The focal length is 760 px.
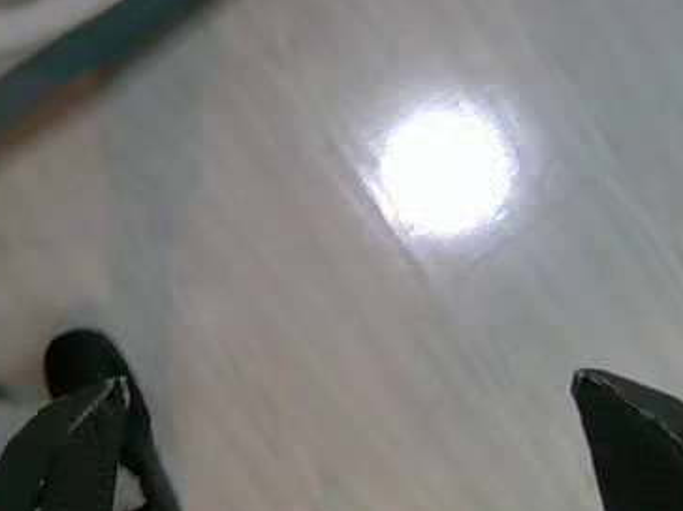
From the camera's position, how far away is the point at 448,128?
65.8 centimetres

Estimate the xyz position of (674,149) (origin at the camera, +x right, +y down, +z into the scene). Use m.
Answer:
(0.277, -0.088, 0.676)

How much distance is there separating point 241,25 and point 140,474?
14.91 inches

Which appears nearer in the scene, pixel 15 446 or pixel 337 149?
pixel 15 446

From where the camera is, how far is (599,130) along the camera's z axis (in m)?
0.666

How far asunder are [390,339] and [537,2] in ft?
0.991

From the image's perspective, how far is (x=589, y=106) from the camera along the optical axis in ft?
2.176

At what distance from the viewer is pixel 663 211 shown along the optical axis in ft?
2.240

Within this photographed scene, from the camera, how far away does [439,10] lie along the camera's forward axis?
2.133 feet

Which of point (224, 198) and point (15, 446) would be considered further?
point (224, 198)

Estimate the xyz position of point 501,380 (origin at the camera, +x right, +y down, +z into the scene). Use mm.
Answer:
(135, 108, 669)

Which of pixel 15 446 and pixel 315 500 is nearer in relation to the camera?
pixel 15 446

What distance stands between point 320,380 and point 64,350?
216mm

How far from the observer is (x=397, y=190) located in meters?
0.654

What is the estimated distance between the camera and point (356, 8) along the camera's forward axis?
0.644 meters

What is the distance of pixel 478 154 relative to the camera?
2.169 feet

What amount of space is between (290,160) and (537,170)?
0.206m

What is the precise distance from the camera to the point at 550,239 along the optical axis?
670mm

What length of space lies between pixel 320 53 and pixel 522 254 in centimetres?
23.8

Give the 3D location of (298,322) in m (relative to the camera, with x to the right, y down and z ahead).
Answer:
(-0.038, 0.057, 0.653)

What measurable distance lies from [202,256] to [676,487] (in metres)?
0.578
